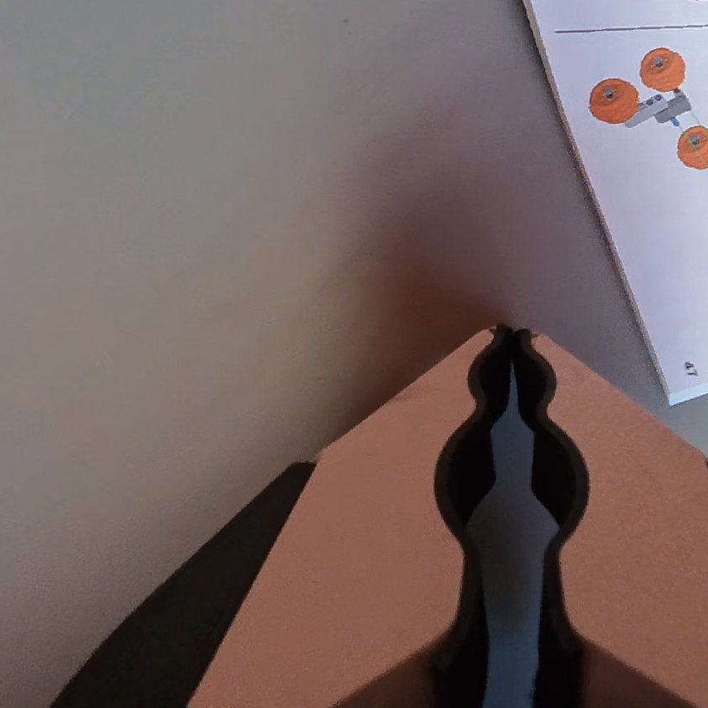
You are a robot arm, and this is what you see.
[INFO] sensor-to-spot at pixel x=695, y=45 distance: 18.3 cm
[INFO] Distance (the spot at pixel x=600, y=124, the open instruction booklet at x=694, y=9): 5.6 cm
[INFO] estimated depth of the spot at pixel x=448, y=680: 6.9 cm
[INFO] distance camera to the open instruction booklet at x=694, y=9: 18.6 cm
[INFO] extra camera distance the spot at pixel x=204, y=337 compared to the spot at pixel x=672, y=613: 7.9 cm
